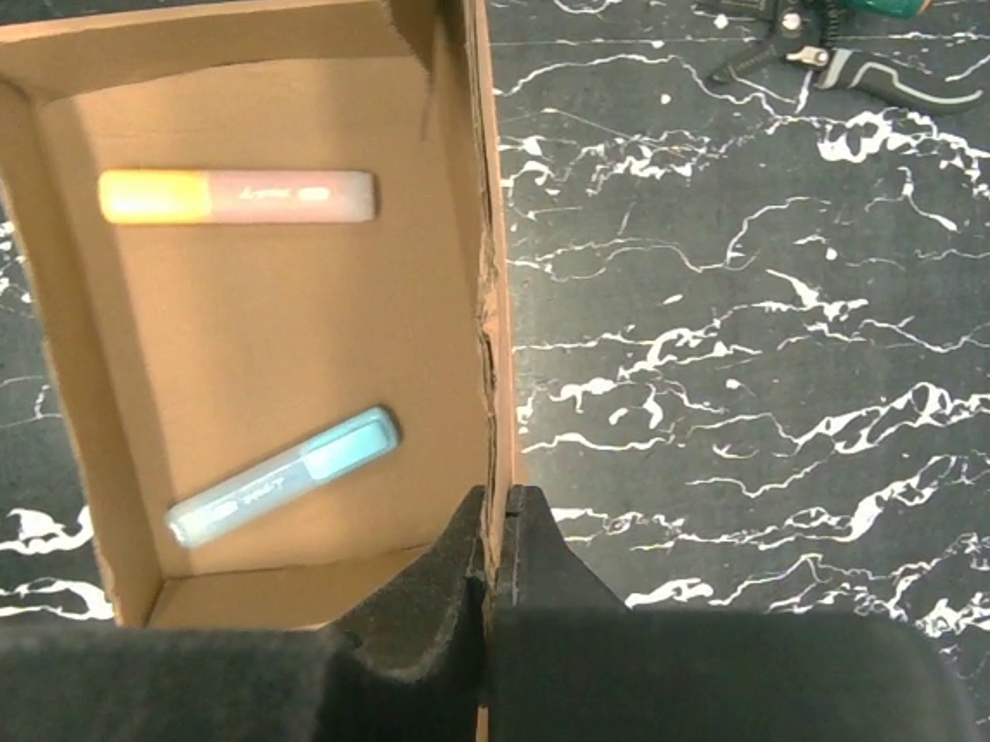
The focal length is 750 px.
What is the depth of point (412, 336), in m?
0.374
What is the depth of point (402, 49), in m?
0.339
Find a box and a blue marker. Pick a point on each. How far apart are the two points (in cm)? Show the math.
Box: pixel (237, 332), depth ≈ 35.9 cm
Blue marker: pixel (360, 440), depth ≈ 36.8 cm
Gap in the image plane ≈ 7.7 cm
Depth gap = 36.8 − 35.9 = 0.9 cm
Total distance = √(gap in the image plane² + depth gap²) = √(7.7² + 0.9²) = 7.8 cm
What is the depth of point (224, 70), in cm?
33.2
